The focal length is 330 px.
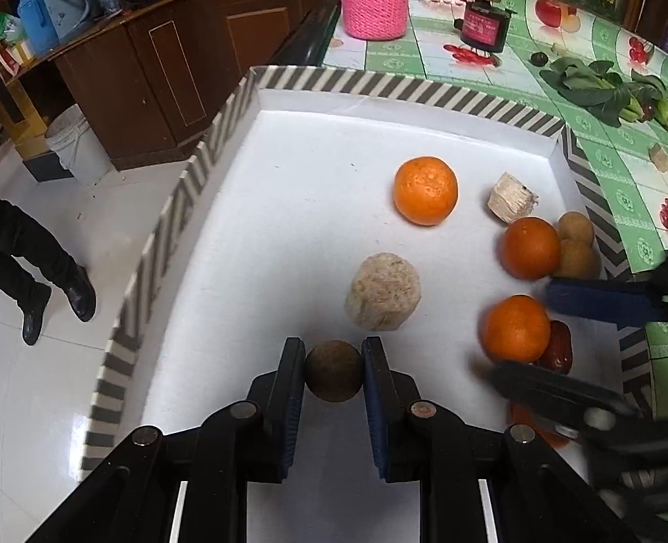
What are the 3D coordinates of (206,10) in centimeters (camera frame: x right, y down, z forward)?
(-46.1, -93.8, 84.3)

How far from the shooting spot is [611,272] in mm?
127

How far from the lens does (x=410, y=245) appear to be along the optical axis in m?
0.16

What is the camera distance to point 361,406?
12.4 cm

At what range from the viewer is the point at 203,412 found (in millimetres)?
120

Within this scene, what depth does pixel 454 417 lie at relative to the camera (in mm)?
74

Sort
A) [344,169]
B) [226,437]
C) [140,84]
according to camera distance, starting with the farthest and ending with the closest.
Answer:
[140,84], [344,169], [226,437]

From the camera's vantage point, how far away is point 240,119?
0.595ft

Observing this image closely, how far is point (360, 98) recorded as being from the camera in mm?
194

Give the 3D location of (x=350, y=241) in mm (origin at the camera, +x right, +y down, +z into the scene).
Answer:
(8, -15, 161)

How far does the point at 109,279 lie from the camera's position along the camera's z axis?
1.05 meters

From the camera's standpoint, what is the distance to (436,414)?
7.7 centimetres

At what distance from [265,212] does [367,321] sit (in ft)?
0.26

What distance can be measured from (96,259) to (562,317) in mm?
1449

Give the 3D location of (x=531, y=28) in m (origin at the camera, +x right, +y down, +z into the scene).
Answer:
(0.310, -0.376, 0.338)

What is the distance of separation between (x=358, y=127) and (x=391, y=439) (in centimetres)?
18.7

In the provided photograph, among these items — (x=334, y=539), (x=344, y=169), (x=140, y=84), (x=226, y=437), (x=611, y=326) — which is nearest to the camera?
(x=226, y=437)

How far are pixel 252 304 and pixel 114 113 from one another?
1.45 m

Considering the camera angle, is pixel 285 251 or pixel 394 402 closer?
pixel 394 402

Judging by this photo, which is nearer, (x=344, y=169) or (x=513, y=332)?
(x=513, y=332)

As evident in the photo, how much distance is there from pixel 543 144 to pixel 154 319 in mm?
260

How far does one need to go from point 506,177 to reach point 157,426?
208mm

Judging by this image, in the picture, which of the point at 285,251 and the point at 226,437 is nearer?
the point at 226,437
